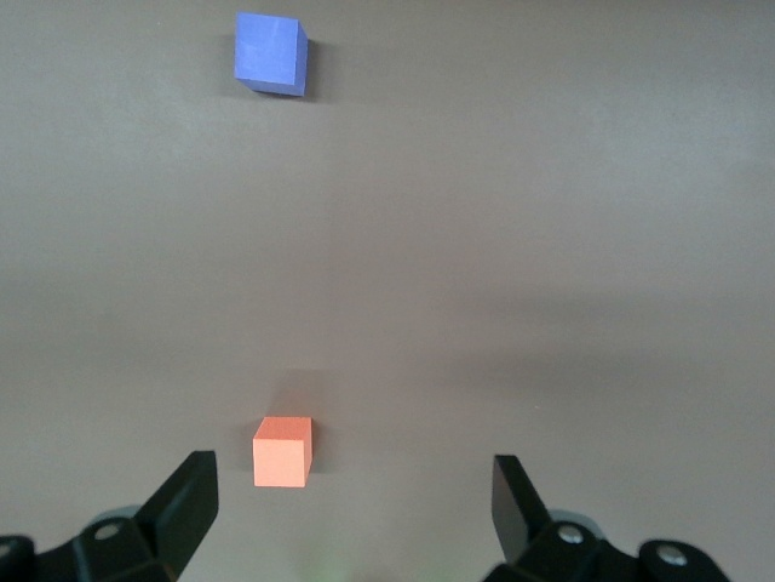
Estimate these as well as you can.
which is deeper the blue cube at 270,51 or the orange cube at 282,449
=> the orange cube
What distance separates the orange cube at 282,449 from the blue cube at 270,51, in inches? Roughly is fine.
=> 17 inches
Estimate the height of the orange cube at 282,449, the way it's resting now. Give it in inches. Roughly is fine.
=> 2 inches
